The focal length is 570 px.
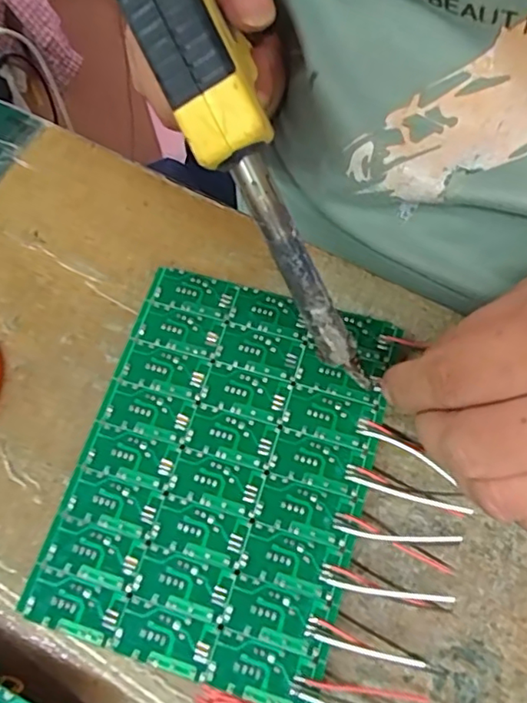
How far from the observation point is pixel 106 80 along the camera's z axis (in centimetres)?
90.7

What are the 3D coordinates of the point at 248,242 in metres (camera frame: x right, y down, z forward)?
(-0.008, -0.055, 0.287)

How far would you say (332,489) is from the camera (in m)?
0.229

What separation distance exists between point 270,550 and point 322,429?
0.052 meters

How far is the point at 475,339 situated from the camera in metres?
0.186

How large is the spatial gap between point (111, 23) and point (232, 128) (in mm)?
842

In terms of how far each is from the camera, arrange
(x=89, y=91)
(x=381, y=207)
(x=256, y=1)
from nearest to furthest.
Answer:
1. (x=256, y=1)
2. (x=381, y=207)
3. (x=89, y=91)

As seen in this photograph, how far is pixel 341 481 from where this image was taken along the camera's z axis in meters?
0.230

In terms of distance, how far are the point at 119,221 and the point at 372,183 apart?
13.2 centimetres

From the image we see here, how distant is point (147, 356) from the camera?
25.1cm

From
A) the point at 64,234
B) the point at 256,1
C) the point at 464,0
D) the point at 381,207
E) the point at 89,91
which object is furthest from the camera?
the point at 89,91

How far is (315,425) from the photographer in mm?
238

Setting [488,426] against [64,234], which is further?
[64,234]

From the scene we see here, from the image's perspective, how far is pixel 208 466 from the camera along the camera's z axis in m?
0.233

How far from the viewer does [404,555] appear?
23.1 centimetres

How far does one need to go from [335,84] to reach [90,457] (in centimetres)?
19.0

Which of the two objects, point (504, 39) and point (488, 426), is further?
point (504, 39)

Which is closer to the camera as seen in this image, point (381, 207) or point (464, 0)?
point (464, 0)

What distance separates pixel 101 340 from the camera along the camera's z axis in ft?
0.891

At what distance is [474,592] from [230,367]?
0.432 ft

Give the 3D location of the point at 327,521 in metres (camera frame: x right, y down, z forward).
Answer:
(0.025, 0.066, 0.224)

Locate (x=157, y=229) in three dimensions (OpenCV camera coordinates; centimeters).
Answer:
(-5.5, -6.3, 29.2)

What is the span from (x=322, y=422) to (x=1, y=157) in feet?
0.756
